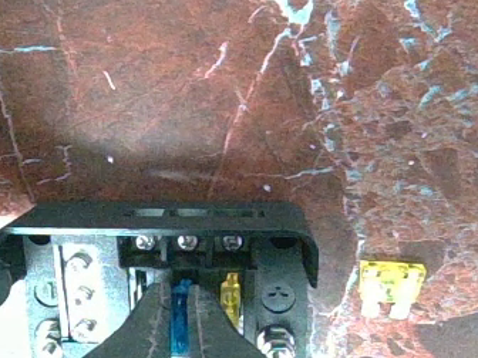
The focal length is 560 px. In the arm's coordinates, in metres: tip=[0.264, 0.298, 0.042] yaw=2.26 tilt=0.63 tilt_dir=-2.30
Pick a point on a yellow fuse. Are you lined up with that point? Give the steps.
Yellow fuse: pixel (386, 281)
Where the gripper would land if it went straight down: (166, 291)
Error right in the image ~ 0.064 m
Error up in the image ~ -0.004 m
Image right, in the arm's axes = (cos(yaw), sin(yaw)) = (cos(2.26), sin(2.26)) = (-0.636, 0.772)
Image up, in the arm's axes = (-sin(yaw), cos(yaw)) = (-0.772, -0.636)
Move = error right * image right + error up * image up = 0.064 * (-0.636, 0.772) + (-0.004) * (-0.772, -0.636) = (-0.038, 0.052) m
Goal = tip + move = (0.264, 0.298) + (-0.038, 0.052) = (0.226, 0.350) m
Distance to move = sqrt((-0.038)**2 + 0.052**2) = 0.064 m
Lined up (within 0.02 m)? 0.064 >= 0.02, so no
